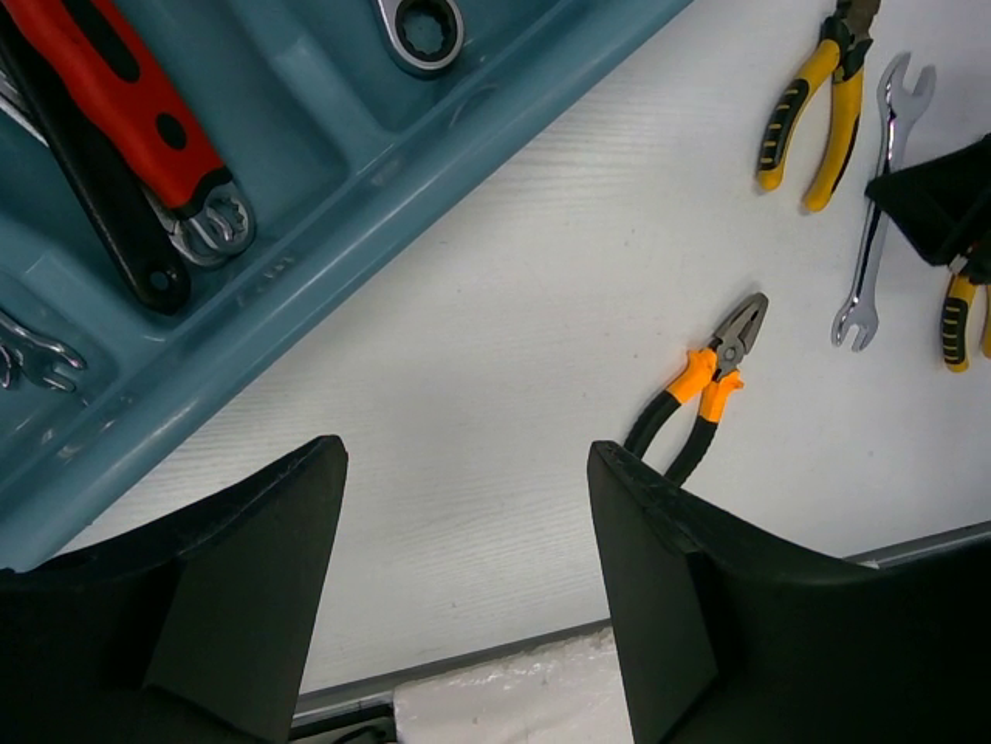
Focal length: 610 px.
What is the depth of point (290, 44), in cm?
21.6
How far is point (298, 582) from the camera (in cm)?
11.4
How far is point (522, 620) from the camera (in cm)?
40.3
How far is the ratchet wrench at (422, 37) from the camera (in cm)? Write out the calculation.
Actual span ≈ 3.4 cm
Edges: (386, 37), (463, 37)
Apparent span = 463 - 386 = 77 px
Distance = focal length × actual span / apparent span = 610 × 3.4 / 77 = 26.9 cm
